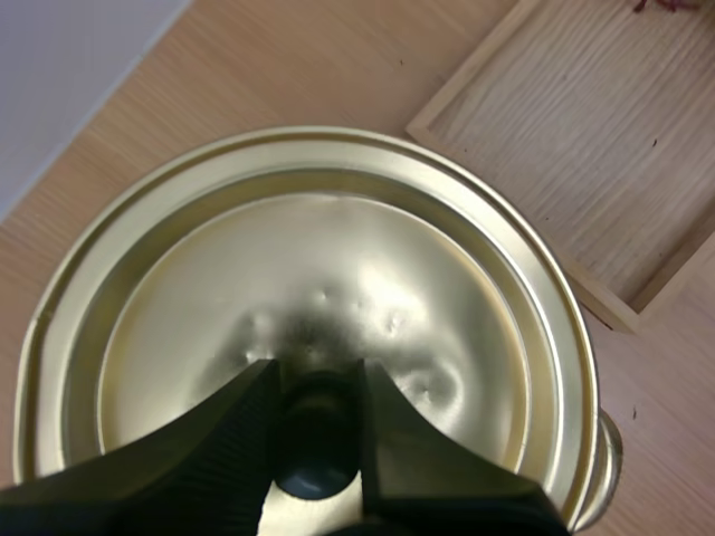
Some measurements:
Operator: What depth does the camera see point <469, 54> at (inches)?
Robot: ~9.7 in.
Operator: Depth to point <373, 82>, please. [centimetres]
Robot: ~24.8 cm.
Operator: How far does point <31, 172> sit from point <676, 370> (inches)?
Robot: ~15.2 in.
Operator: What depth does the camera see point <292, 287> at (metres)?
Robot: ~0.149 m.
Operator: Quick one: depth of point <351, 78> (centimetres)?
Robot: ~24.9 cm.
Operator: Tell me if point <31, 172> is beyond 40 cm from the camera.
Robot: No.
